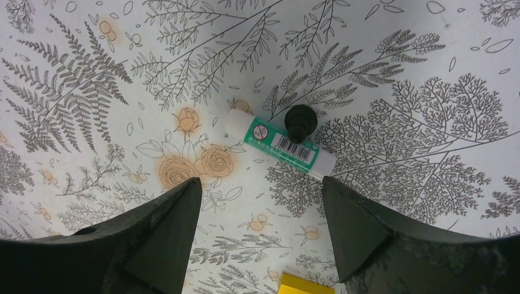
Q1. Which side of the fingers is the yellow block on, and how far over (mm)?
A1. right by 31

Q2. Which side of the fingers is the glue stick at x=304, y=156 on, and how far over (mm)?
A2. right by 27

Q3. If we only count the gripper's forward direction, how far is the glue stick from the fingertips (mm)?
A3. 24

